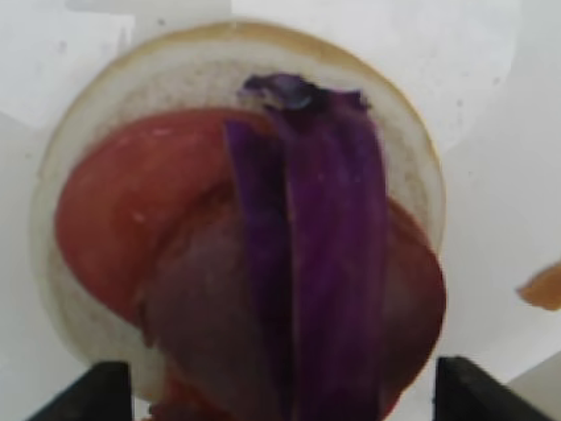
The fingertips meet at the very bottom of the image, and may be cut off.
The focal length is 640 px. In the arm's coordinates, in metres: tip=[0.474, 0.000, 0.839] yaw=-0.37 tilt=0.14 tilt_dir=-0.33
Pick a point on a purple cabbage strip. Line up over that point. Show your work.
Purple cabbage strip: pixel (324, 339)
Where the gripper would land: (285, 406)
Gap right in the picture: about 0.004 m
Gap up in the picture: about 0.019 m
Picture right, in the arm's axes = (cos(yaw), sin(yaw)) = (cos(-0.37), sin(-0.37)) = (0.932, -0.362)
Picture up, in the arm's axes = (-sin(yaw), cos(yaw)) = (0.362, 0.932)
Move = gap right * picture right + gap up * picture up = 0.004 * (0.932, -0.362) + 0.019 * (0.362, 0.932) = (0.011, 0.016) m
Target = tip + move = (0.474, 0.000) + (0.011, 0.016) = (0.485, 0.016) m
Length of the move = sqrt(0.011^2 + 0.016^2) = 0.019 m
Lined up before the move (within 0.02 m)? 0.019 < 0.02, so yes
